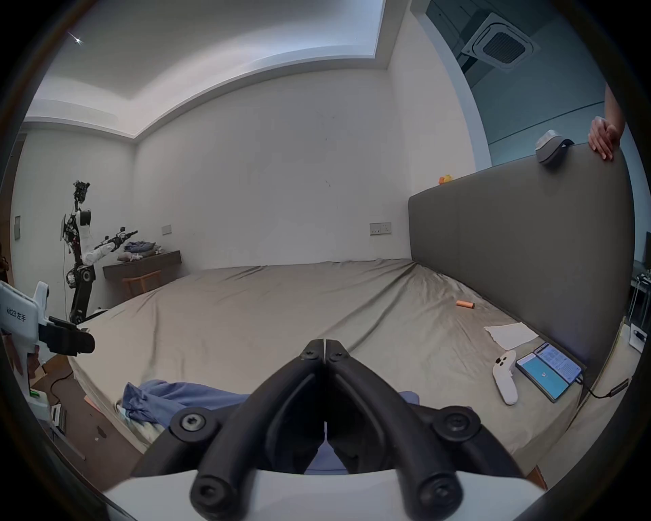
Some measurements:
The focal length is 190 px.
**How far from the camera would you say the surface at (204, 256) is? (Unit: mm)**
The depth is 1649 mm.

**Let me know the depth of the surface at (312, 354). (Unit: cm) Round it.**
9 cm from the camera.

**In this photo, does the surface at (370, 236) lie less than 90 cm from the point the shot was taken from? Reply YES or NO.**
NO.

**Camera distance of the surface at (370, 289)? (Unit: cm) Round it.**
Looks like 88 cm.

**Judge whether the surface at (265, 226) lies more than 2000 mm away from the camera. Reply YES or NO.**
NO.

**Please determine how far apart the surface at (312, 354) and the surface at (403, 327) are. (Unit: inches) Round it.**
Around 21 in, point to point.

